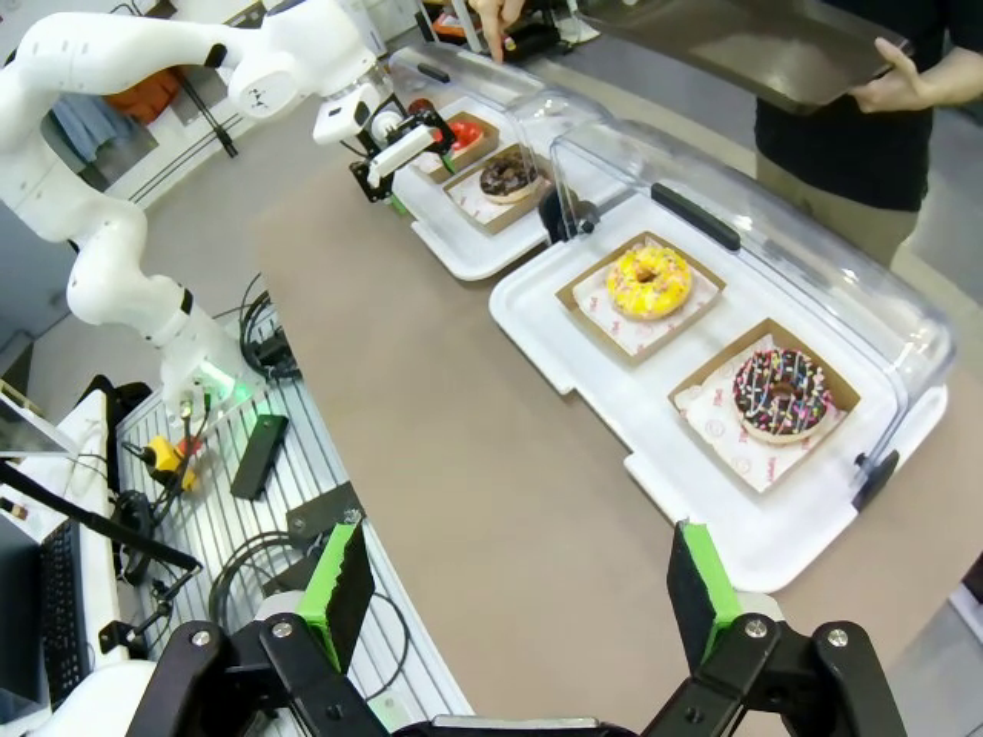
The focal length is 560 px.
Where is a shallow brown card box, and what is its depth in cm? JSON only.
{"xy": [564, 295], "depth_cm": 61.6}
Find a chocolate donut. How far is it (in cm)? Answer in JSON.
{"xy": [784, 399], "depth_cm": 45.5}
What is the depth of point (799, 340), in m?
0.486
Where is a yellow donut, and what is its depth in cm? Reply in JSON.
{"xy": [650, 280], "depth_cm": 58.8}
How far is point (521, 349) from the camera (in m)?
0.627
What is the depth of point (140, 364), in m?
2.377
